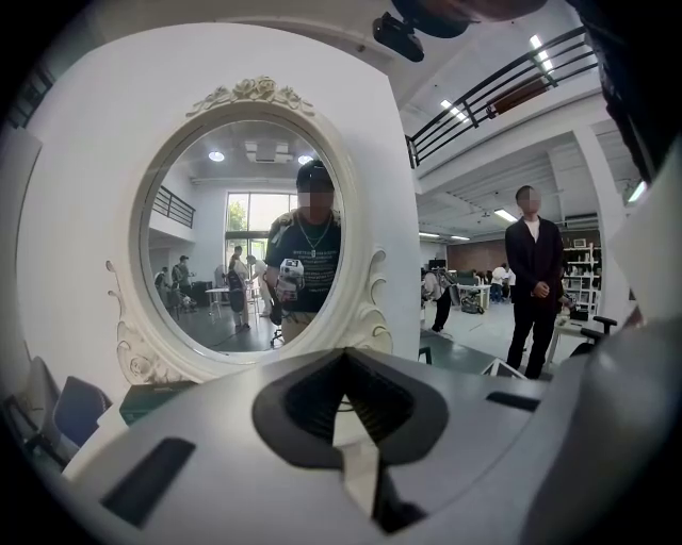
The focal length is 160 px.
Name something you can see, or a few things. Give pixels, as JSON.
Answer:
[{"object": "mirror", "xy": [241, 224]}]

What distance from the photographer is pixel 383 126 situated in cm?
38.9

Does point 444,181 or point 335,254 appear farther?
point 444,181

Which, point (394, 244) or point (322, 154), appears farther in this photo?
point (394, 244)

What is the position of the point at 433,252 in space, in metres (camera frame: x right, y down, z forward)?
(2.756, -0.568, 4.403)

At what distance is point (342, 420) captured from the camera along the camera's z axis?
0.257 meters

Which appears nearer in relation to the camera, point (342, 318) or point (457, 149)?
point (342, 318)

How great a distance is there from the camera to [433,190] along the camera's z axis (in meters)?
2.283

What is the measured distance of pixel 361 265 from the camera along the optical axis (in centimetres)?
32.3

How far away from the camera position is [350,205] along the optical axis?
0.315 meters

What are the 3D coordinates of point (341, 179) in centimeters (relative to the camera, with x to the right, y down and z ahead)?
(0.2, -19.3, 30.9)

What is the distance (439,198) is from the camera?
267.4cm

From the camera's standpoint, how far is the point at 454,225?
4.082m

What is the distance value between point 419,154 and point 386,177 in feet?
10.368

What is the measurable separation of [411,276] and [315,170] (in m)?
0.359

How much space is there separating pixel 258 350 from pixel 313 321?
0.137 metres

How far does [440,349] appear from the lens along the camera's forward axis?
7.397ft

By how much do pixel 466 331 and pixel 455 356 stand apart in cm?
111.8
